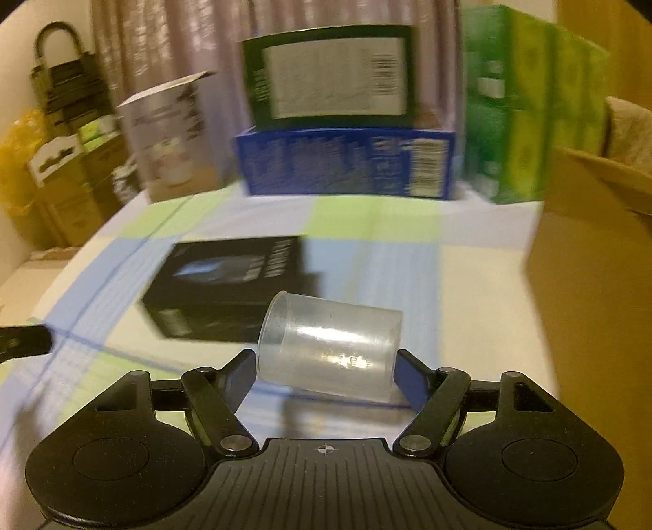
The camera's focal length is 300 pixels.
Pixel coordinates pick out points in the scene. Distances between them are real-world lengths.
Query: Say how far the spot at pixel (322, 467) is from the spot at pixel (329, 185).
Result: 36.3cm
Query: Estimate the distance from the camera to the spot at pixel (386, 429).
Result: 16.7cm
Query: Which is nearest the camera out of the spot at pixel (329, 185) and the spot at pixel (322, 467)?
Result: the spot at pixel (322, 467)
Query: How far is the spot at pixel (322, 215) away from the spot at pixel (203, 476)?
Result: 32.6cm
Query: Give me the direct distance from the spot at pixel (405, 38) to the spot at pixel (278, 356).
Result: 32.4cm
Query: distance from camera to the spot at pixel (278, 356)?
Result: 13.7cm
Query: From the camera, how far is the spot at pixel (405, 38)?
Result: 23.7cm
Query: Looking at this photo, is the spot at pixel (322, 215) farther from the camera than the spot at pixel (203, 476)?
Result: yes
